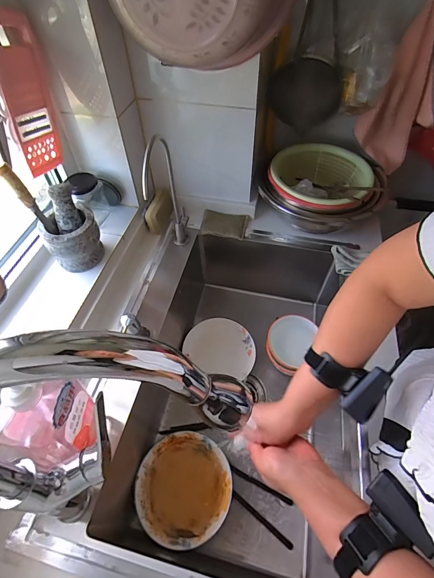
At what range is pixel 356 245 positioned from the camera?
799 millimetres

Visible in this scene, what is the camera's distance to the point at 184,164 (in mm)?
783

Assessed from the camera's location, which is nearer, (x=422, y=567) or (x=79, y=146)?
(x=422, y=567)

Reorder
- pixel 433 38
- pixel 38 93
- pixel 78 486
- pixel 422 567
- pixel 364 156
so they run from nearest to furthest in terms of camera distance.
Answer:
pixel 422 567, pixel 78 486, pixel 38 93, pixel 433 38, pixel 364 156

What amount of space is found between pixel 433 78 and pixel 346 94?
7.06 inches

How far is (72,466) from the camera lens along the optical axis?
43.3 centimetres

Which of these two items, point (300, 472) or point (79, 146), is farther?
point (79, 146)

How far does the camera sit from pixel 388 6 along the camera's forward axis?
669 millimetres

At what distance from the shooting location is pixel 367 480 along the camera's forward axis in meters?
0.549

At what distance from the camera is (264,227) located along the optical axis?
83.3 centimetres

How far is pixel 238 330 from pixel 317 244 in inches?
11.73

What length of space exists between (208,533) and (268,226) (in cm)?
63.8

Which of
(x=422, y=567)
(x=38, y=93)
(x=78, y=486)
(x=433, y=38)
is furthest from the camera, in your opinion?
(x=433, y=38)

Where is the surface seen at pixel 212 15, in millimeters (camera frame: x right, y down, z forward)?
(-6, -383, 412)

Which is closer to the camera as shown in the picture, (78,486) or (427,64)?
(78,486)

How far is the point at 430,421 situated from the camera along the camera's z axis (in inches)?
13.90

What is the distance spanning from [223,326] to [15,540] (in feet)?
1.785

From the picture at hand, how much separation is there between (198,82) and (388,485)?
68.5cm

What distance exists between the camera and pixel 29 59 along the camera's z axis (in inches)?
20.16

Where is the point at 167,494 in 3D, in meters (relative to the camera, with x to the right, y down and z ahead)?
(-0.095, 0.386, 0.681)

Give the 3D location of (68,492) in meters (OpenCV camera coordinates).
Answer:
(-0.176, 0.236, 0.421)

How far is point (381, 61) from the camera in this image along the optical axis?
644mm

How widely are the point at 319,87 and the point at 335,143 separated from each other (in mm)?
214
